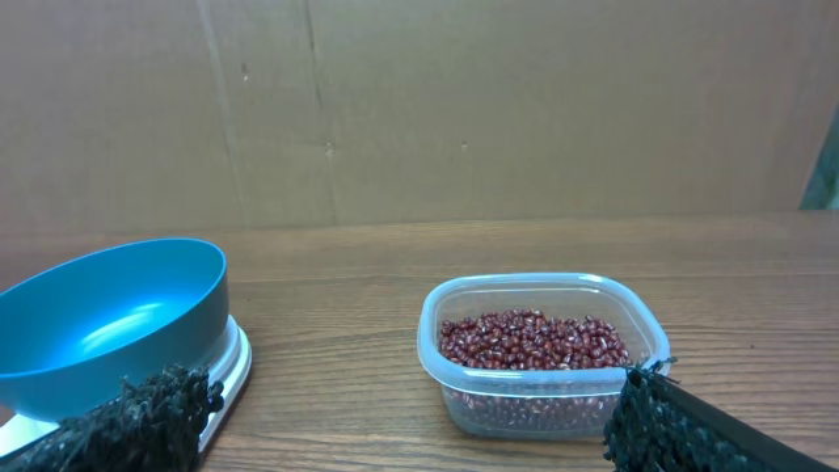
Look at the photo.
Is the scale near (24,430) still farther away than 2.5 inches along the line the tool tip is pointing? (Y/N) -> Y
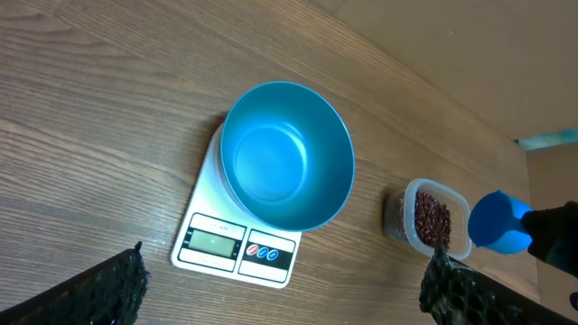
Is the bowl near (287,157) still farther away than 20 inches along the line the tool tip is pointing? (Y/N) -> N
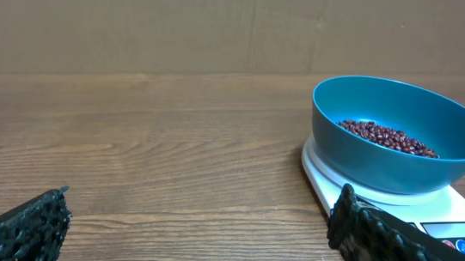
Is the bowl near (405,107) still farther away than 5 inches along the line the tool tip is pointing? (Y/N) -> Y
